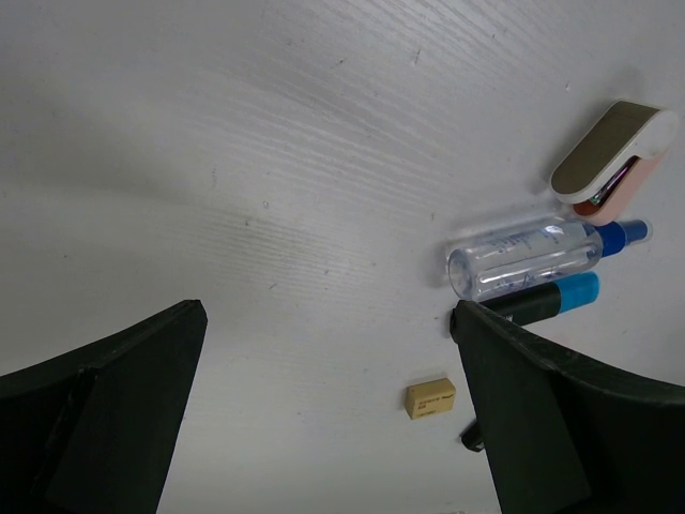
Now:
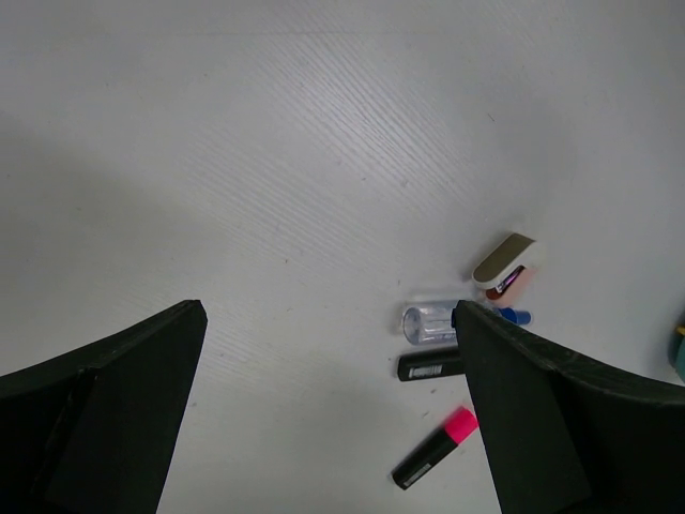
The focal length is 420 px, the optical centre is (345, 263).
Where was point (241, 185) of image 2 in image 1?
[128, 119]
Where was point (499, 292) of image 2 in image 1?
[595, 204]
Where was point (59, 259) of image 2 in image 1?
out of view
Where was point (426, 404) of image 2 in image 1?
hidden
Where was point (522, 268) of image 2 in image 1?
[636, 159]
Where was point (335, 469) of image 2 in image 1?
[387, 445]
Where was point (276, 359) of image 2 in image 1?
[274, 348]
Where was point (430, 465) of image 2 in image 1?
hidden
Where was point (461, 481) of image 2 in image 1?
hidden
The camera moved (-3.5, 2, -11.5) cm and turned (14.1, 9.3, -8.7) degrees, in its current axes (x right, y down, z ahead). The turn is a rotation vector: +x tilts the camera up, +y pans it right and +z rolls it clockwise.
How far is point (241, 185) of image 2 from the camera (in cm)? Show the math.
Match in image 1: (128, 119)
Lens distortion: small
Without the rotation = (128, 119) rotated by (-14.1, -9.3, 8.7) degrees = (69, 182)
Shift in x = 69 - 241 = -172 px
Pixels from centre = 69 - 345 = -276 px
Depth = (focal length * move right - pixels from centre * move ahead) / shift = (420 * (-3.5) - (-276) * (-11.5)) / (-172) = (-1470 - 3174) / (-172) = -4644 / (-172) = 27.0 cm
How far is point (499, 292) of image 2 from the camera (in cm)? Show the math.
Match in image 1: (595, 204)
Lens distortion: small
Without the rotation = (595, 204) rotated by (-14.1, -9.3, 8.7) degrees = (509, 339)
Shift in y = 339 - 292 = 47 px
Pixels from centre = 339 - 263 = 76 px
Depth = (focal length * move down - pixels from centre * move ahead) / shift = (420 * 2 - 76 * (-11.5)) / 47 = (840 - (-874)) / 47 = 1714 / 47 = 36.5 cm
